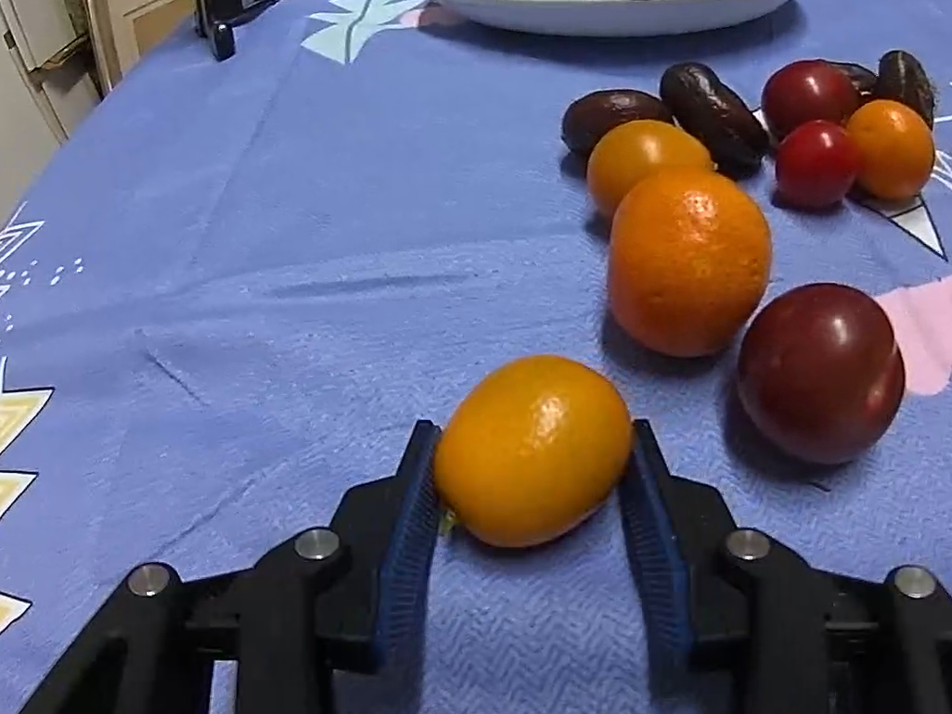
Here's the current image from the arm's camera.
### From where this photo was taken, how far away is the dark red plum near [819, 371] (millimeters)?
103 millimeters or so.

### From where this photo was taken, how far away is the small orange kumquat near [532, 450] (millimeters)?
100 millimeters or so.

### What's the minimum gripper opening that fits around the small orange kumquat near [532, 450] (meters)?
Just about 0.040 meters.

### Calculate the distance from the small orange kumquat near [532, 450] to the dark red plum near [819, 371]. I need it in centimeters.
I'd say 5.9 centimeters.

